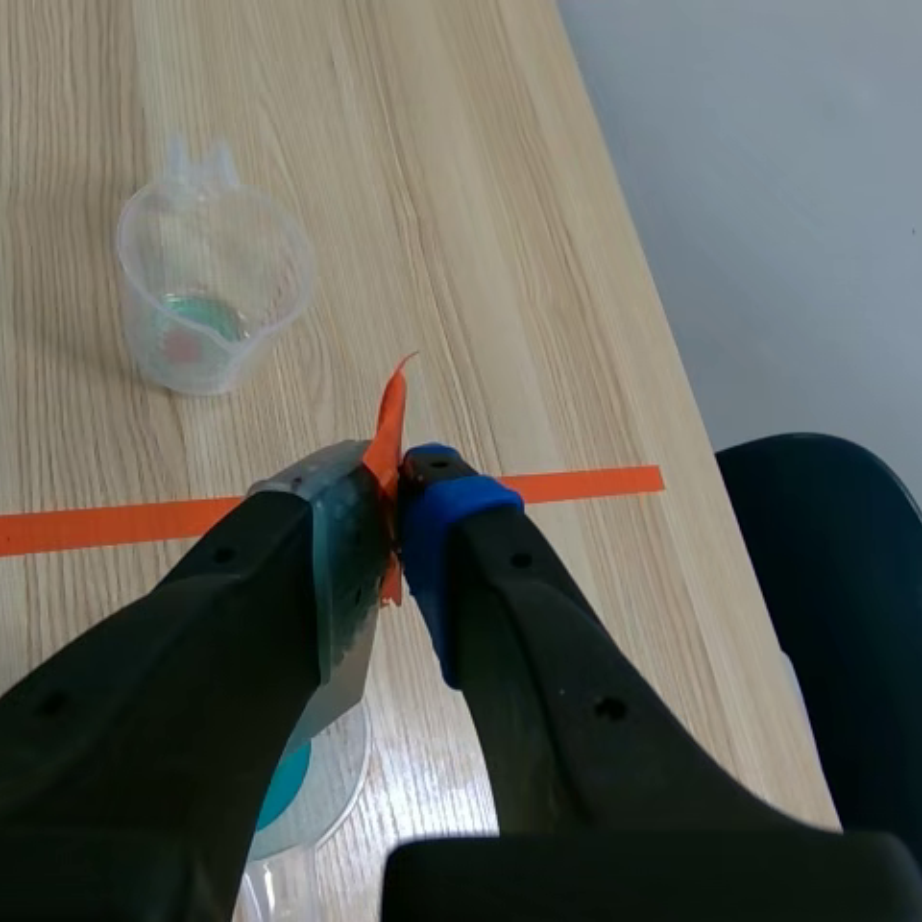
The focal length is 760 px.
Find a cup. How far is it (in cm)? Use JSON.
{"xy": [218, 264], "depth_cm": 45.8}
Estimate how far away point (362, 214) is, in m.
0.525
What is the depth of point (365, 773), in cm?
39.0
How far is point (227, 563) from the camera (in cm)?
8.9
